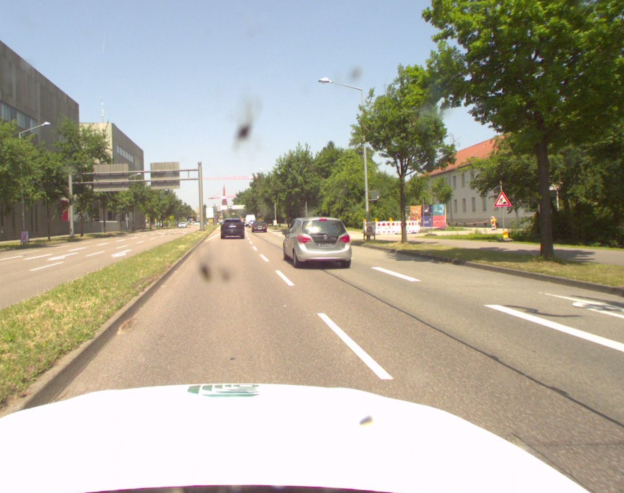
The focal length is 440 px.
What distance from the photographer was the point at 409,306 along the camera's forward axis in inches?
316

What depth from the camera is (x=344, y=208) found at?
64482mm

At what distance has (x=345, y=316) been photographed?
7.09m

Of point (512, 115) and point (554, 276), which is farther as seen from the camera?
point (512, 115)

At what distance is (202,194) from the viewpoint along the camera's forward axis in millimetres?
47525

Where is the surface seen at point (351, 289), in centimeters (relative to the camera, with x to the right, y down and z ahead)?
(71, 87, 975)

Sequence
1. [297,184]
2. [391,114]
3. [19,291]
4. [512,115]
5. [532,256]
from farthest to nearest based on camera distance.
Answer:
[297,184]
[391,114]
[532,256]
[512,115]
[19,291]

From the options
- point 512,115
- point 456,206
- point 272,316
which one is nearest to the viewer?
point 272,316

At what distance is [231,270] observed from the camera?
1306cm

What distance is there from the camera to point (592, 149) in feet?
73.8

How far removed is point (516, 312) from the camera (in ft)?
25.6

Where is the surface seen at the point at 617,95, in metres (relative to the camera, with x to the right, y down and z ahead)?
(7.35, -3.77, 12.69)

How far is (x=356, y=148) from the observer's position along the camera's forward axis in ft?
255

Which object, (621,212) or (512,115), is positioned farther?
(621,212)

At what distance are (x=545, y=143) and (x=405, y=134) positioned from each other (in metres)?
8.74

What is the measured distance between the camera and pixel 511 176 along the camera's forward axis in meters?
26.2

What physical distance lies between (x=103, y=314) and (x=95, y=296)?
58.9 inches

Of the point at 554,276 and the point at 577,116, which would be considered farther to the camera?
the point at 577,116

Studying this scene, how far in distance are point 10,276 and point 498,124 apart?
48.7ft

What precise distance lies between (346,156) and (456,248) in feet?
164

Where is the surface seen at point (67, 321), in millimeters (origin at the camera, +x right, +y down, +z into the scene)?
(-3104, 952, 5131)

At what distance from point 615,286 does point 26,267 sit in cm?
1652

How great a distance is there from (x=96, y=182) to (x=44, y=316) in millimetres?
45440
